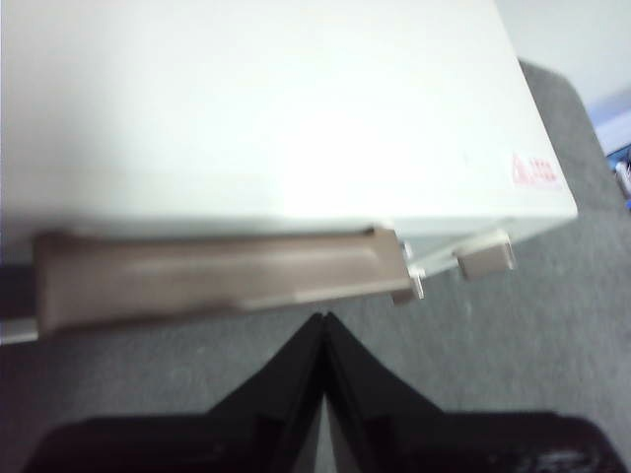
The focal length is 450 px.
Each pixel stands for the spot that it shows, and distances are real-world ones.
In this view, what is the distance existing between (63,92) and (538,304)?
1.917ft

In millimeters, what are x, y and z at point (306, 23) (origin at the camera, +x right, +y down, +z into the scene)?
(-7, -89, 186)

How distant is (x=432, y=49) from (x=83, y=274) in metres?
0.196

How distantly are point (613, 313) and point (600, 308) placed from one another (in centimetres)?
3.6

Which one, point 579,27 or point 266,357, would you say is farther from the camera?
point 579,27

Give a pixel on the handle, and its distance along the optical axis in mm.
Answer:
(218, 277), 141 mm

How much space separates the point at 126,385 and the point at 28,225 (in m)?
0.208

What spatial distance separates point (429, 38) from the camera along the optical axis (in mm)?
235

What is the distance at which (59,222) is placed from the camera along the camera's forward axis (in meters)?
0.118

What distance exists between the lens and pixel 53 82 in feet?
0.405

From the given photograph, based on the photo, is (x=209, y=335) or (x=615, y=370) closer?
(x=209, y=335)

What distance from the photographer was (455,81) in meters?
0.234

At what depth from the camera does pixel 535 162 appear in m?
0.251

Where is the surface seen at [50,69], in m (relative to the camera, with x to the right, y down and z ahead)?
(-0.075, -0.046, 0.124)

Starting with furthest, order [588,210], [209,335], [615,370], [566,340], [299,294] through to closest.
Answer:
[588,210] → [615,370] → [566,340] → [209,335] → [299,294]

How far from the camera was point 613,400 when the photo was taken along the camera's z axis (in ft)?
1.939

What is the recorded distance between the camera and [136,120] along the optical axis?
0.134 metres

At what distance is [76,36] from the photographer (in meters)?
0.131
